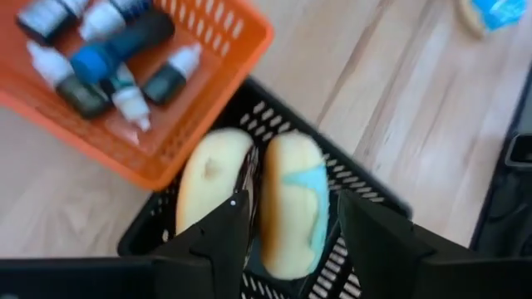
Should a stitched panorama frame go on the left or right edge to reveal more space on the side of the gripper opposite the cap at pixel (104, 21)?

Right.

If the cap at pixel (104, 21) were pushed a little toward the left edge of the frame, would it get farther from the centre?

Yes.

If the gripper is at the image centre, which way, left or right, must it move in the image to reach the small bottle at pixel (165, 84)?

Left.

